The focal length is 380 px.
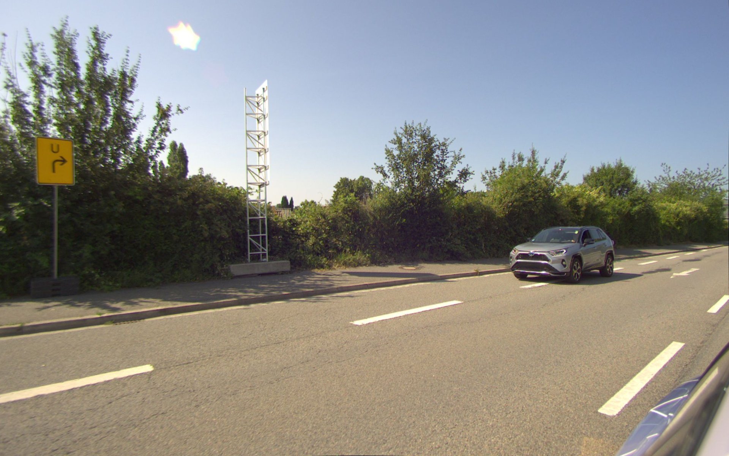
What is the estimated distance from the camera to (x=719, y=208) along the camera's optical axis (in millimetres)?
42732

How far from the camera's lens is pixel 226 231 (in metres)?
10.6

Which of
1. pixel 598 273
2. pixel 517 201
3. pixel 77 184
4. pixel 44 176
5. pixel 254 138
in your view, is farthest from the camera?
pixel 517 201

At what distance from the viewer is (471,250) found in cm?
1712

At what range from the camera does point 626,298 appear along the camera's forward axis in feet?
26.8

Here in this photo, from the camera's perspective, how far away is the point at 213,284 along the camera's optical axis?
9390 mm

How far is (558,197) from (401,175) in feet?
37.1

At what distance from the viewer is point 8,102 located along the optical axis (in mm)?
7869

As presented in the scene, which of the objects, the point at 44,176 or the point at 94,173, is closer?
the point at 44,176

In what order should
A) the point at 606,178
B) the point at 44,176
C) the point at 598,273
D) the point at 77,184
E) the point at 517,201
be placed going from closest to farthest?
1. the point at 44,176
2. the point at 77,184
3. the point at 598,273
4. the point at 517,201
5. the point at 606,178

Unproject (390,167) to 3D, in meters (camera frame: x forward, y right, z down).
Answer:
(15.80, 1.31, -2.25)

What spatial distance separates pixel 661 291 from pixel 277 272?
10043 millimetres

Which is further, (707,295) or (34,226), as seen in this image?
(707,295)

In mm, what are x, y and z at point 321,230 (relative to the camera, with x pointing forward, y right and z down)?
(13525, -1369, 225)

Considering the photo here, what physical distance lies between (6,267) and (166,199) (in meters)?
3.37

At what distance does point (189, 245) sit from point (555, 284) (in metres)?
10.0

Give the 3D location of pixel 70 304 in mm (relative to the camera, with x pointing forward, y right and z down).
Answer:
(7171, -5499, 1480)

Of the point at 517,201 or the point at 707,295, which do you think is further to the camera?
the point at 517,201

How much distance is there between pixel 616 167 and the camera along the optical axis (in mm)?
30573

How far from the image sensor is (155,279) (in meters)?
9.08

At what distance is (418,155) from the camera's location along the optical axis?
1605 centimetres

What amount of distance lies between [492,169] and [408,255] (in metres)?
10.8

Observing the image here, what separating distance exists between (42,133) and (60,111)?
36.4 inches
